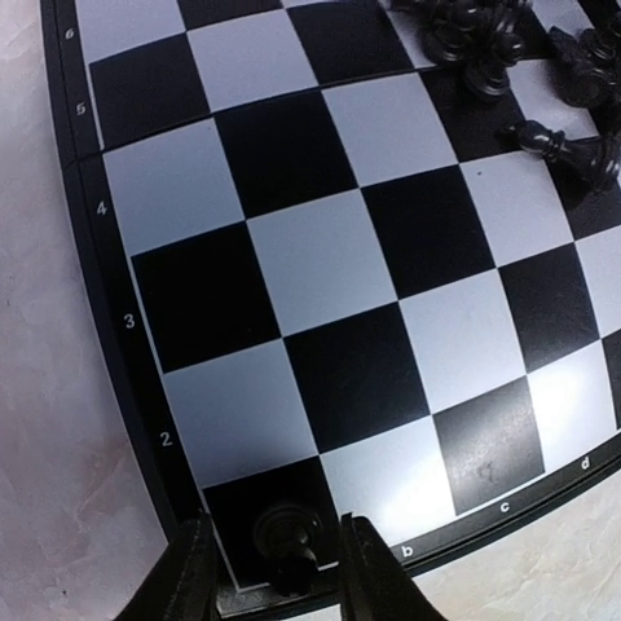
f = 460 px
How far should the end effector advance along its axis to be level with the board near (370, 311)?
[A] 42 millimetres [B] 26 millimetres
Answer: [A]
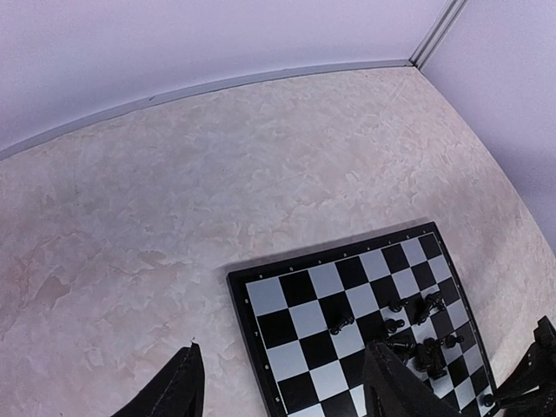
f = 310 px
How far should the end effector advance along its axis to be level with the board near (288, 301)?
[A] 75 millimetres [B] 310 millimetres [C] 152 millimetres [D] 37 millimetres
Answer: [C]
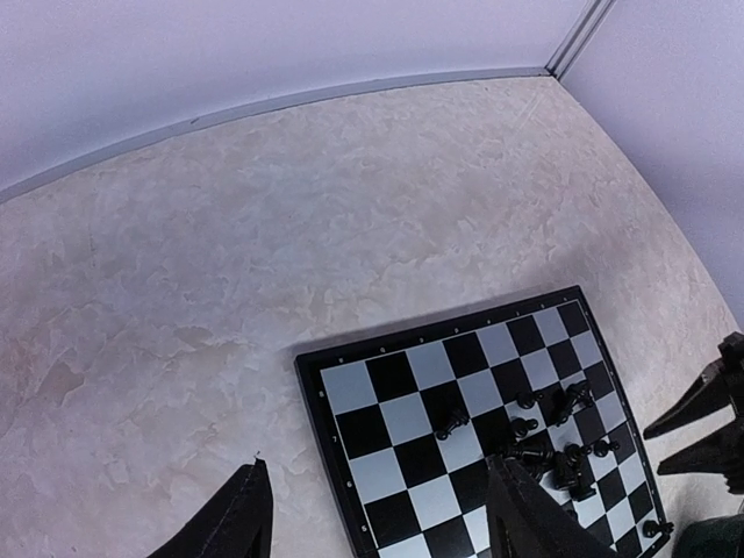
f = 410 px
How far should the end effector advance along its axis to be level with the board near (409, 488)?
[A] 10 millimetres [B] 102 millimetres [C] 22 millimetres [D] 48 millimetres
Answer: [B]
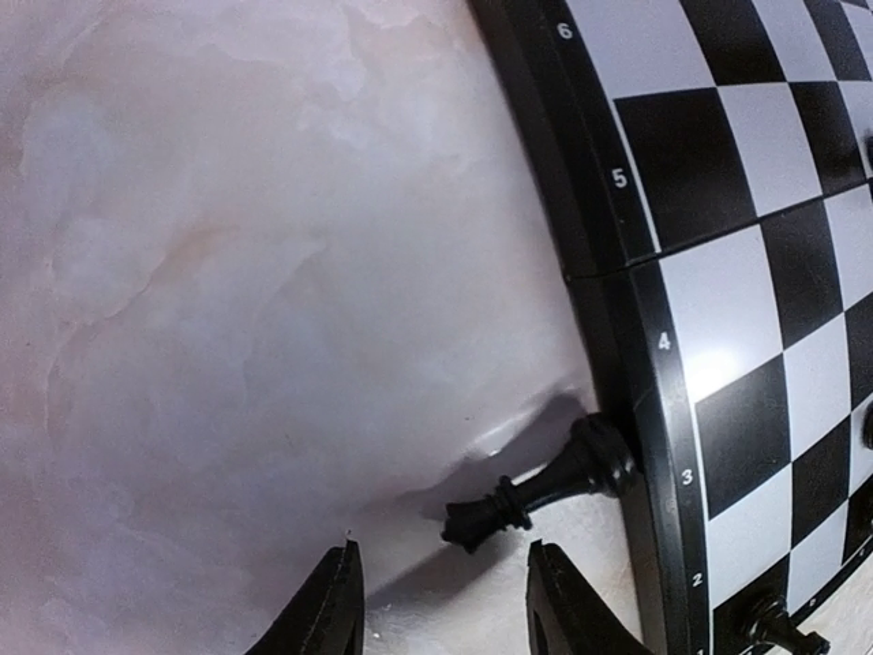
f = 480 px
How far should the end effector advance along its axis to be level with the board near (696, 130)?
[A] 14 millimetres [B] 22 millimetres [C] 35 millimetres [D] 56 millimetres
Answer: [C]
